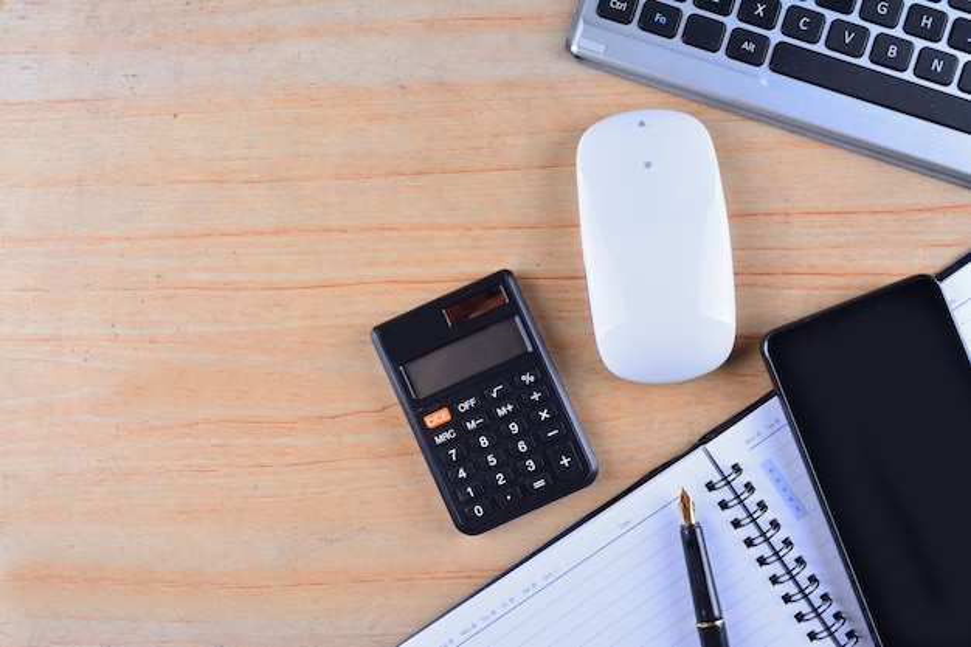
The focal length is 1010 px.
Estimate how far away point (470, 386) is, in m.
0.56
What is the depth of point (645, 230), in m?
0.54
